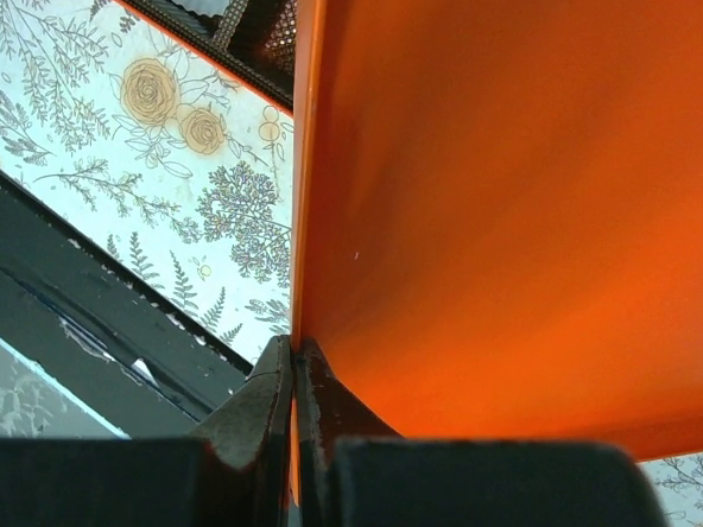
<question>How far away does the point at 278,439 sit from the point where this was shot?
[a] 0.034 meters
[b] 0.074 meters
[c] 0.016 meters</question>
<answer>b</answer>
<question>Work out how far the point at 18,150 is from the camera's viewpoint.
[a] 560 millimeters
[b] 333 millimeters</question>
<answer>b</answer>
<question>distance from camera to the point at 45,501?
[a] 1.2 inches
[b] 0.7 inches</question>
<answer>a</answer>
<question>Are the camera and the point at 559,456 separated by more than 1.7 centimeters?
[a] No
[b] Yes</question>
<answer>b</answer>
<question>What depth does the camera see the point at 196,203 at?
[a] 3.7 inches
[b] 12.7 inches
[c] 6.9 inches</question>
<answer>b</answer>
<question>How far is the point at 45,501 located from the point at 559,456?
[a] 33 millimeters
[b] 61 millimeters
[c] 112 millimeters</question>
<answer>a</answer>
